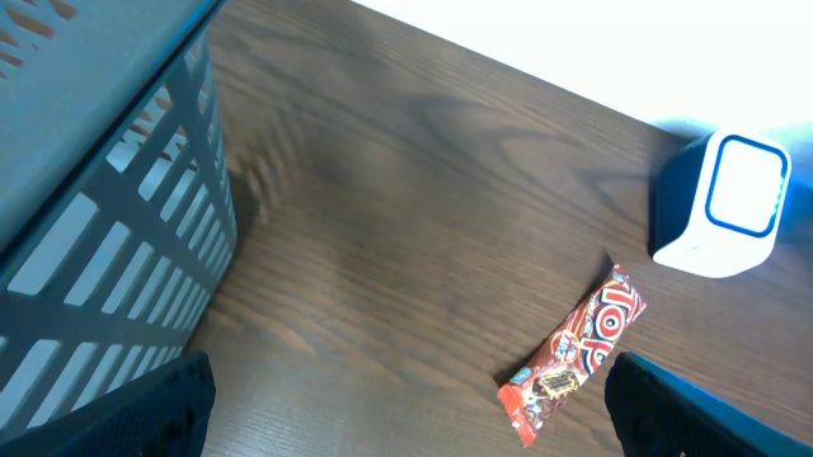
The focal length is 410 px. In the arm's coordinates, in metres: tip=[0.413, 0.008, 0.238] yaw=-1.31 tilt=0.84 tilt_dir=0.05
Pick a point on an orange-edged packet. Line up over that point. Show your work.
Orange-edged packet: pixel (572, 354)
Spot straight below the gripper: (334, 381)
Offset right in the picture ≈ 0.194 m
Offset up in the picture ≈ 0.023 m
Picture right, in the arm's axes = (cos(yaw), sin(yaw)) = (cos(-1.31), sin(-1.31)) = (0.258, -0.966)
Picture up, in the arm's axes = (-sin(yaw), cos(yaw)) = (0.966, 0.258)
Move = offset right * picture right + offset up * picture up = 0.194 * (0.258, -0.966) + 0.023 * (0.966, 0.258) = (0.072, -0.181) m
Target = tip + move = (0.413, 0.008) + (0.072, -0.181) = (0.485, -0.173) m
Length of the move = sqrt(0.072^2 + (-0.181)^2) = 0.195 m
Already lined up (within 0.02 m)? 0.195 >= 0.02, so no
